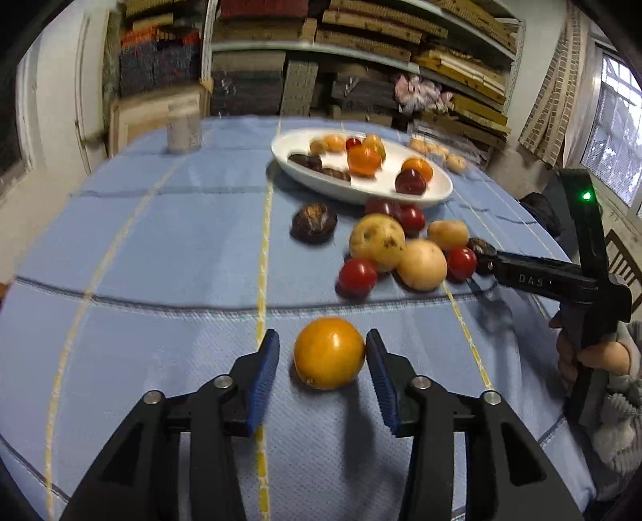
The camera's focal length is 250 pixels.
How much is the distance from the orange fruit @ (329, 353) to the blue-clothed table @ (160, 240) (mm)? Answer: 191
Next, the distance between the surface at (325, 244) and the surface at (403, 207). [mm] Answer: 93
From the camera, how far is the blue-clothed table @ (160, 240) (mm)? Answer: 194
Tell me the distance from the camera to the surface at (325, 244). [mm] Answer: 218
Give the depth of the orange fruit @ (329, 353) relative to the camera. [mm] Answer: 101
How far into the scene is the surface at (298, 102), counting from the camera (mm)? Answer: 1129
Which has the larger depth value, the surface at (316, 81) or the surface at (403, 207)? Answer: surface at (316, 81)
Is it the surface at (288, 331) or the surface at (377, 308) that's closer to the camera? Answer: surface at (288, 331)
